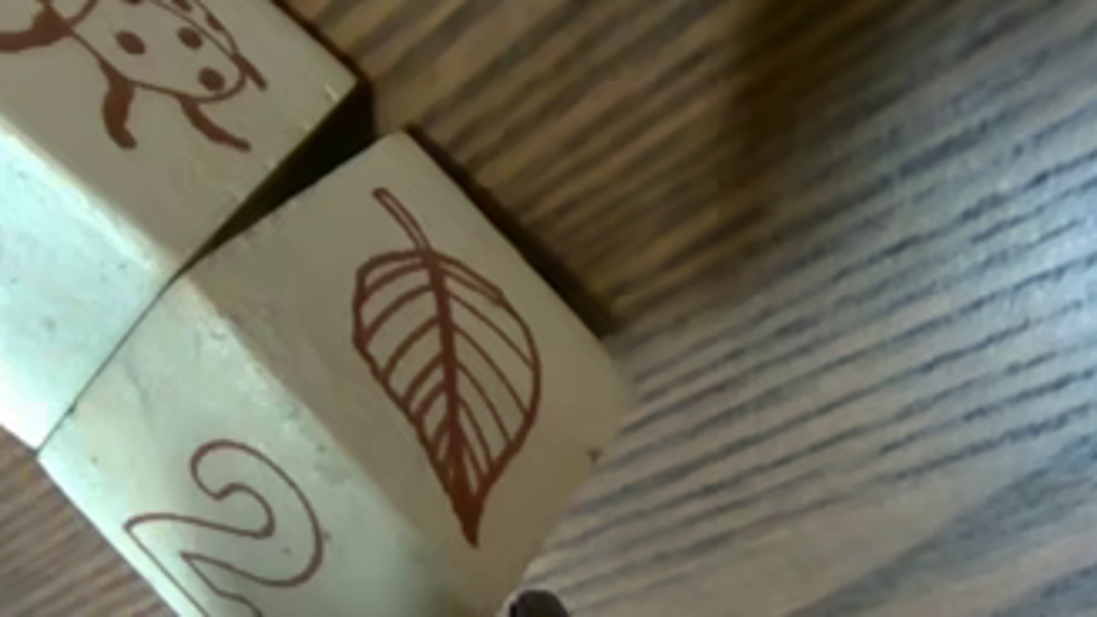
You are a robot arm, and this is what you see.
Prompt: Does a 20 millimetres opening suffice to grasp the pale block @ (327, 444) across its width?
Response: No.

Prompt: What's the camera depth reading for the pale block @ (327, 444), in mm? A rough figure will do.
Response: 74 millimetres.

